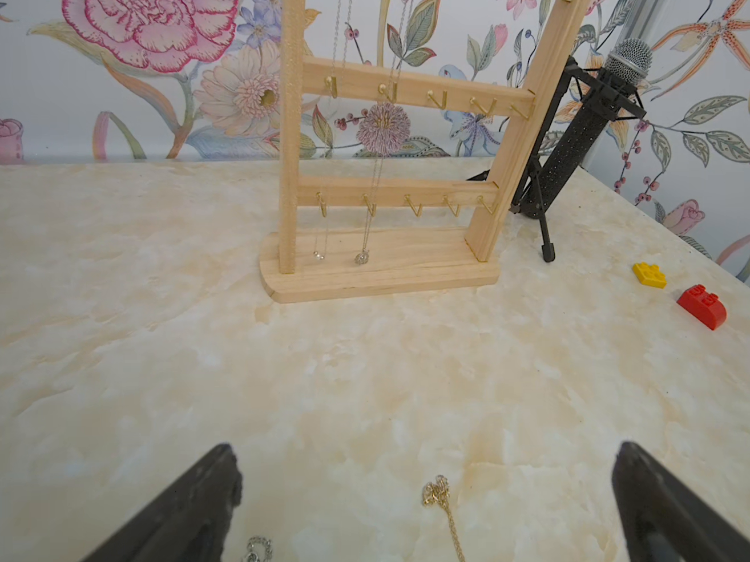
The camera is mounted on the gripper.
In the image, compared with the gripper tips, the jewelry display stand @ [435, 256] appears higher.
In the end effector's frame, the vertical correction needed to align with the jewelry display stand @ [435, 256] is 4.2in down.
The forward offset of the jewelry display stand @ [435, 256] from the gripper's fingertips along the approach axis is 12.1in.
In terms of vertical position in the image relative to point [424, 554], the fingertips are further up.
